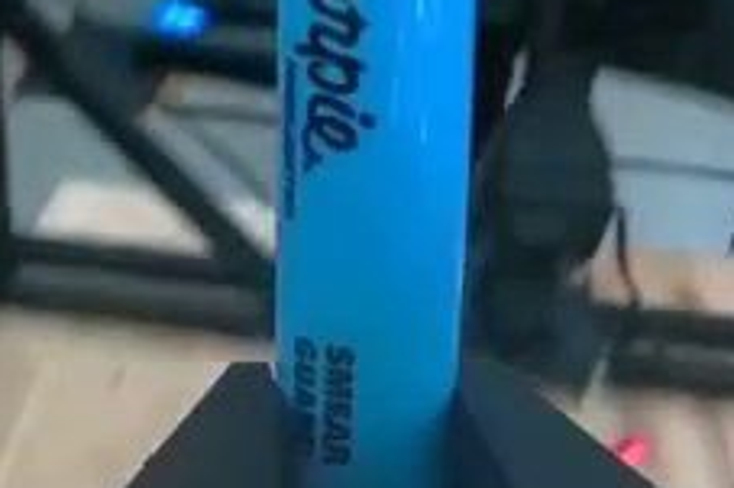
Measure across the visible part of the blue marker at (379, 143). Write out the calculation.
Physical size ≈ 1.6 cm
Edges: (281, 142), (466, 144)
Size in pixels = sqrt((466 - 281)^2 + (144 - 142)^2) = 185 px
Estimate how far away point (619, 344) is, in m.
0.72
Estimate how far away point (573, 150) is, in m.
0.64
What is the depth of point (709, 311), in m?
0.77
